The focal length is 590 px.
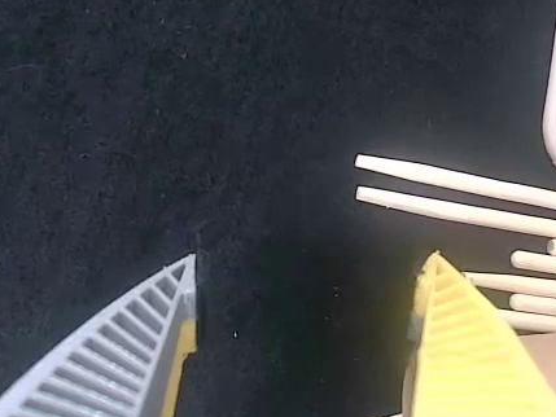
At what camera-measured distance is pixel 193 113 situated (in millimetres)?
174

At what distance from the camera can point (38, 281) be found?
165 millimetres

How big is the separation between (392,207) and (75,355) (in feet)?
0.37

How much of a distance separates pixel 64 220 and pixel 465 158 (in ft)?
0.41

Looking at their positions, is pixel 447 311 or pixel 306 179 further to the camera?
pixel 306 179

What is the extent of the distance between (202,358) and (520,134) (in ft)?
0.40

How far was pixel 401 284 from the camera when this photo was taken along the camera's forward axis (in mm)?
181

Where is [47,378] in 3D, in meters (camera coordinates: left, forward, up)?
(0.035, 0.091, -0.026)

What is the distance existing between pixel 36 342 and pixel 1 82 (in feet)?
0.25

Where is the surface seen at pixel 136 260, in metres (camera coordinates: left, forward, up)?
(0.040, 0.168, -0.015)

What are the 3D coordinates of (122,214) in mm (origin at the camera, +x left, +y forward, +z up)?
(45, 168, -2)

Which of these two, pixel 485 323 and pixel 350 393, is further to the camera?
pixel 350 393

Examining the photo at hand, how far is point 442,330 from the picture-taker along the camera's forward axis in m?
0.11

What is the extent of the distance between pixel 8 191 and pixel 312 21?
0.11 metres

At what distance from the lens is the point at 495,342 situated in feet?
0.34

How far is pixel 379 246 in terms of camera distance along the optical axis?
0.18 metres

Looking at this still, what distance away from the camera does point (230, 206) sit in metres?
0.17

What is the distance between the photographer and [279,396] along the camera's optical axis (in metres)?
0.17

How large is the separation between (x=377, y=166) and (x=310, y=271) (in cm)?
3.9

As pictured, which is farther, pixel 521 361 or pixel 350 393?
pixel 350 393

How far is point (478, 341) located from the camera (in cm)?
10.4
